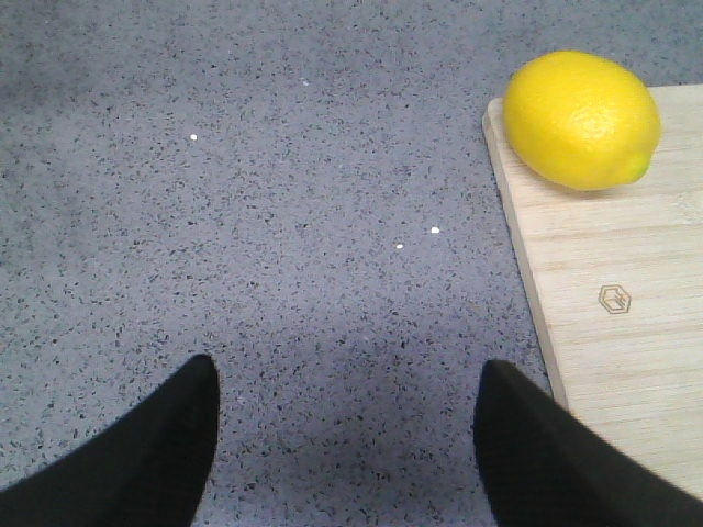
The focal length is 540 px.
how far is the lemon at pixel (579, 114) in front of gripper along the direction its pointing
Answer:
7.0 in.
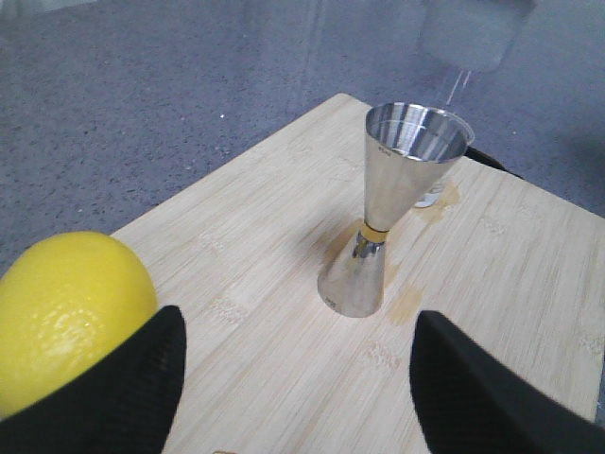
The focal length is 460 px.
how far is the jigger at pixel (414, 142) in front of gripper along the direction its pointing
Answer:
5.0 in.
